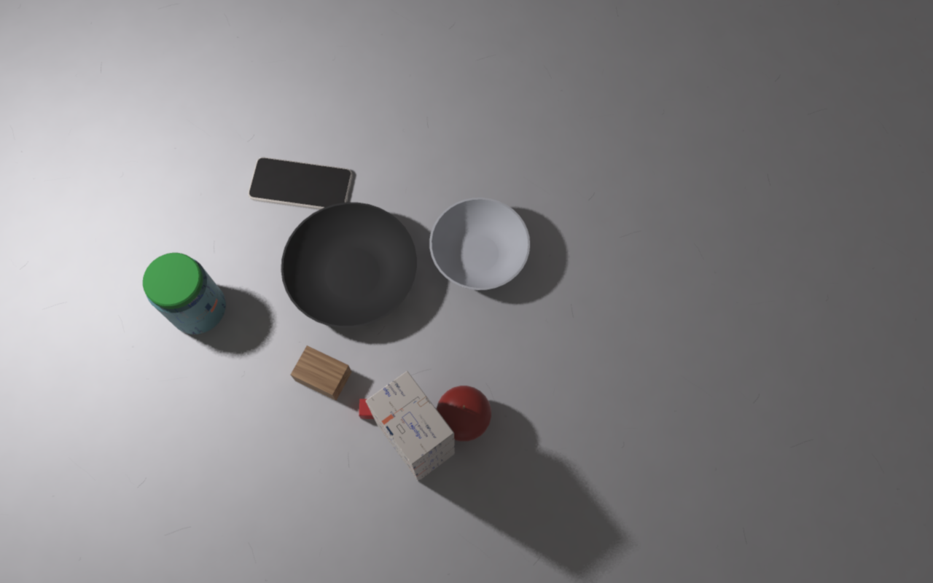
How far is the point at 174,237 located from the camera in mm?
1220

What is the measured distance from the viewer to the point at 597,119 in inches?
51.03

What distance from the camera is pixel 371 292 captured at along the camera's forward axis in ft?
3.90

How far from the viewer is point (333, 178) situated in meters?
1.25

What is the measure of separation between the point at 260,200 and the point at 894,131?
0.99 metres

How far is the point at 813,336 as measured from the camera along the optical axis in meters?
1.18

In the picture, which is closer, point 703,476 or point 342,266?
point 703,476

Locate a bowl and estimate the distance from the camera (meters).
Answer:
(348, 264), 1.203 meters

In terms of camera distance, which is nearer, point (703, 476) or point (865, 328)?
point (703, 476)

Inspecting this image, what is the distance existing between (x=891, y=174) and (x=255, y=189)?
97.3cm

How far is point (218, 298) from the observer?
44.91 inches

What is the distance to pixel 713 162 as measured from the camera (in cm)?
127.1

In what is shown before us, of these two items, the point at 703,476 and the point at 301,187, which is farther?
the point at 301,187

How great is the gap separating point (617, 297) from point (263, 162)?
57.1cm

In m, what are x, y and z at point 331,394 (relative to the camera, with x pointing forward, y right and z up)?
(1.105, -0.182, -0.138)

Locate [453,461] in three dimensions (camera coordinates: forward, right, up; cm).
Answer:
(111.1, -1.8, -23.0)

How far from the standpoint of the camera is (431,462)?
104.1 centimetres

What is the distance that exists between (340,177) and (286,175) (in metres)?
0.08
